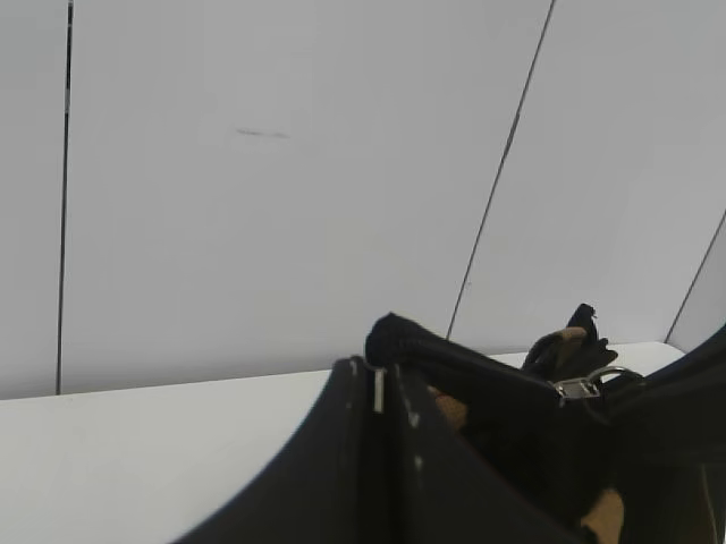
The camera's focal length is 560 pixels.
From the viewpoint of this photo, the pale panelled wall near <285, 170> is 45 cm away.
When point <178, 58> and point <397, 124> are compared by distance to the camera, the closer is point <178, 58>.
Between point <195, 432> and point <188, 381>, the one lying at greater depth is point <188, 381>.
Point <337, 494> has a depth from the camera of 7 cm.
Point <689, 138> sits 64 cm from the camera.
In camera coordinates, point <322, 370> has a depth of 56 cm.
